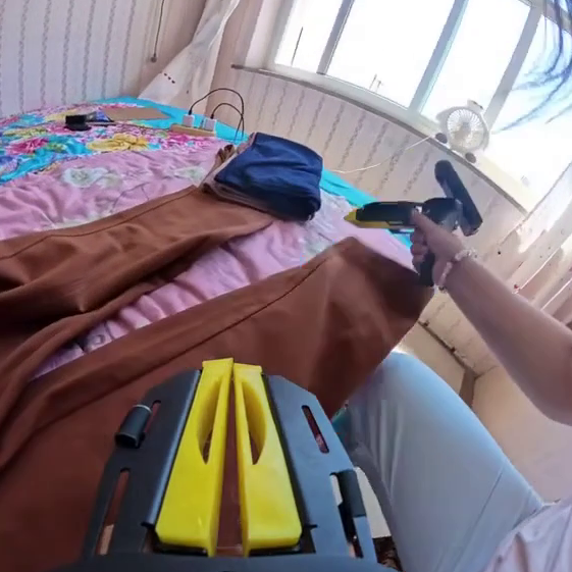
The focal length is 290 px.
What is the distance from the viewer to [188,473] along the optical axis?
62 mm

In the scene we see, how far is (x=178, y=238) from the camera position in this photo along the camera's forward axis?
1.748 ft

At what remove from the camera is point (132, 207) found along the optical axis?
58.2 cm

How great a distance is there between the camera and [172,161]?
840 millimetres

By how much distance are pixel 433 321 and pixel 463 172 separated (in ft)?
3.132

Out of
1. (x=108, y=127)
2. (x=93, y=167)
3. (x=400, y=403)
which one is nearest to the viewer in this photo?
(x=400, y=403)

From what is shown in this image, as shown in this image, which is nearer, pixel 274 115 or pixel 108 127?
pixel 108 127

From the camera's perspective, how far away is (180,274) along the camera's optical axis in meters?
0.463

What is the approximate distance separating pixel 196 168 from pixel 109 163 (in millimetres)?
257

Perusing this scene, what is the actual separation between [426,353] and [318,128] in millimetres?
1569

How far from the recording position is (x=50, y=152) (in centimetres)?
74.7

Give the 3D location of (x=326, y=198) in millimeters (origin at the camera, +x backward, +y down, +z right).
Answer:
(-993, -303, 143)

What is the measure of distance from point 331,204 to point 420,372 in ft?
2.128

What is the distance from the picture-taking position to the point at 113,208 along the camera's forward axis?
55.9 cm

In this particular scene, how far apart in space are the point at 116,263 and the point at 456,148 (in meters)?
1.739

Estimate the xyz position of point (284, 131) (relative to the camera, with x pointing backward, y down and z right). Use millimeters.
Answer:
(-1943, -1099, 25)

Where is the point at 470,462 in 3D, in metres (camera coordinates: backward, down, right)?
(-0.307, 0.219, 0.269)

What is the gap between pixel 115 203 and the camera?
573mm

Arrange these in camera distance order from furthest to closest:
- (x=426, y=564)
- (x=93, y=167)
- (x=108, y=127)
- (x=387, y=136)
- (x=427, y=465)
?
(x=387, y=136) > (x=108, y=127) > (x=93, y=167) > (x=427, y=465) > (x=426, y=564)

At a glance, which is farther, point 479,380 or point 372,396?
point 479,380

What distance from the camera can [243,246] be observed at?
580mm

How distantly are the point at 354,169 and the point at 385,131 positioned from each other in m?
0.321
